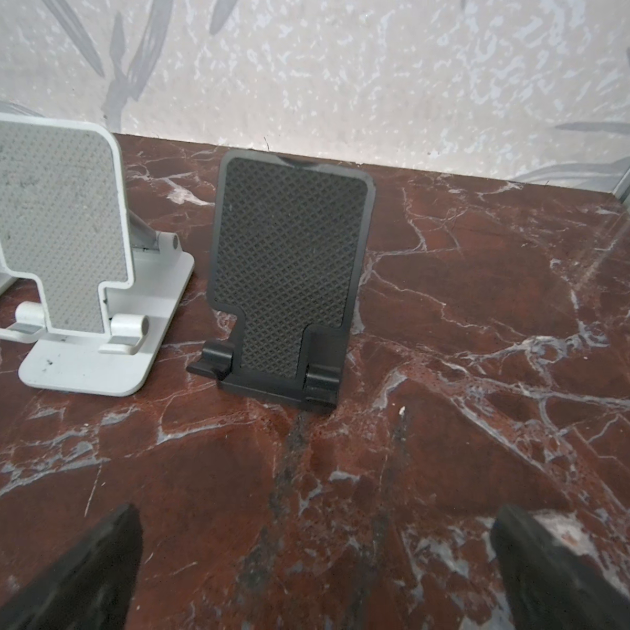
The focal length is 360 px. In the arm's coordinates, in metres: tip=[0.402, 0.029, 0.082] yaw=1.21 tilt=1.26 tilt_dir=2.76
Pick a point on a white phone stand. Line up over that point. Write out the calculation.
White phone stand: at (111, 270)
Going straight down, the gripper lands at: (305, 583)
Offset right in the image ~ -0.101 m
Offset up in the image ~ 0.105 m
Image right, in the arm's axes = (cos(yaw), sin(yaw)) = (cos(1.21), sin(1.21)) = (0.353, 0.936)
Image up, in the arm's axes = (-sin(yaw), cos(yaw)) = (-0.936, 0.353)
Move = offset right * image right + offset up * image up = -0.101 * (0.353, 0.936) + 0.105 * (-0.936, 0.353) = (-0.134, -0.057) m
Goal = tip + move = (0.402, 0.029) + (-0.134, -0.057) = (0.268, -0.028) m
Length of the move = sqrt((-0.134)**2 + (-0.057)**2) = 0.146 m
Lined up to begin with (within 0.02 m)? 0.146 >= 0.02, so no
